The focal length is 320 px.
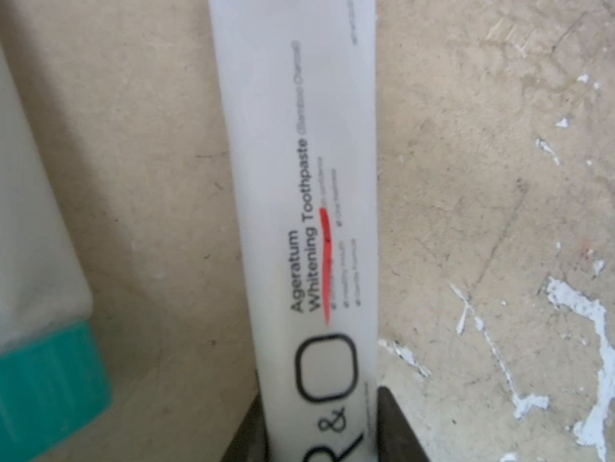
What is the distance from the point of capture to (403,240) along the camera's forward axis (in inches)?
4.24

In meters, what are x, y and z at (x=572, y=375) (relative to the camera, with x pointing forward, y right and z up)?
(0.120, 0.102, -0.052)

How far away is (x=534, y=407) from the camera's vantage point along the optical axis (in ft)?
0.384

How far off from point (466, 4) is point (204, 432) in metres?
0.157

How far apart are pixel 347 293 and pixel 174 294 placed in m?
0.049

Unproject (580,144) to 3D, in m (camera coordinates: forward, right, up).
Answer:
(0.120, 0.107, 0.032)

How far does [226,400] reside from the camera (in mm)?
98

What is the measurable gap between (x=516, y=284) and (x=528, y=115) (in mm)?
59

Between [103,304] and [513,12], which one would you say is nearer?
[103,304]

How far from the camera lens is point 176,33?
0.094m

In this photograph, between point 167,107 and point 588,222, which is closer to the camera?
point 167,107

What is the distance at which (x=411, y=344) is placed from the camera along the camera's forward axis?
0.108 m

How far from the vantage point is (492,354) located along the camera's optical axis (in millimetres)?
114

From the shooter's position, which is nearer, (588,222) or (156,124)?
(156,124)

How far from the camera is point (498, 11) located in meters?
0.113

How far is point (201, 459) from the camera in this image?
0.319ft

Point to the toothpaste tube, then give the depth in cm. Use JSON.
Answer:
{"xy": [303, 139], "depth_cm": 8.2}

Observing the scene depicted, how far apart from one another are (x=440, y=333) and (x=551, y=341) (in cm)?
4.8
